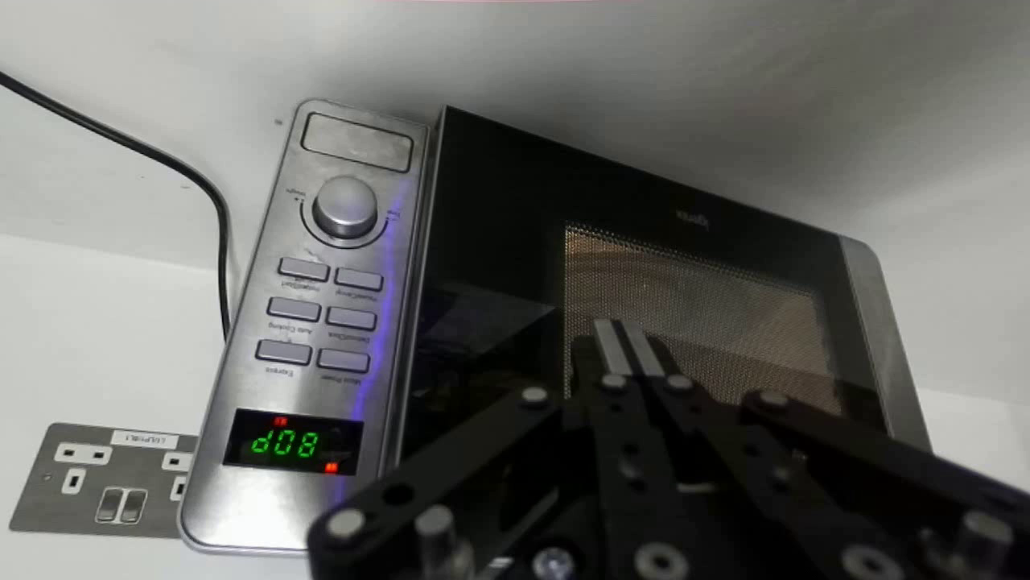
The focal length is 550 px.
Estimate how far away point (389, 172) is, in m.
0.318
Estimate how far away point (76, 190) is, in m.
0.448
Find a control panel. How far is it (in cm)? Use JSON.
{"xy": [265, 511], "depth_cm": 23.0}
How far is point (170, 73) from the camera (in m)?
0.330
